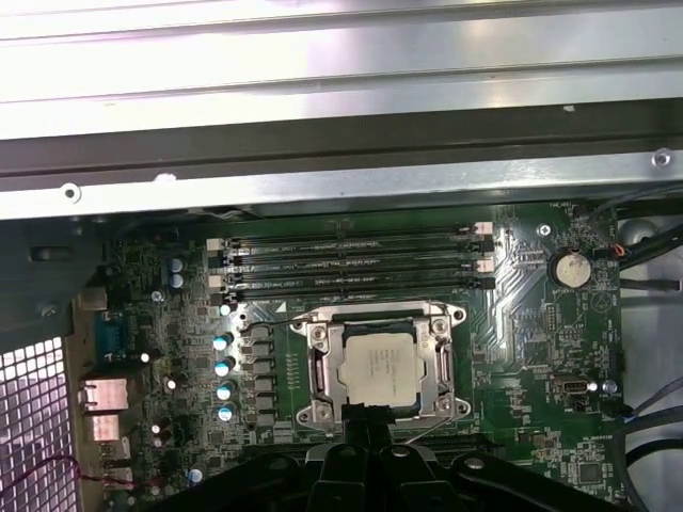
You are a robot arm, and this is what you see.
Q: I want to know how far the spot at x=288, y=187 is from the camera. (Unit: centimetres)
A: 9.9
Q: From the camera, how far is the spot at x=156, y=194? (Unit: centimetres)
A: 10.0
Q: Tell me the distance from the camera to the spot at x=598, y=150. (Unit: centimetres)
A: 9.8
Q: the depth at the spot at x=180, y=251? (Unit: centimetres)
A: 25.2
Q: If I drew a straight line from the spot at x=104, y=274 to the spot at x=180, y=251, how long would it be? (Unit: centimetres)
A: 4.4
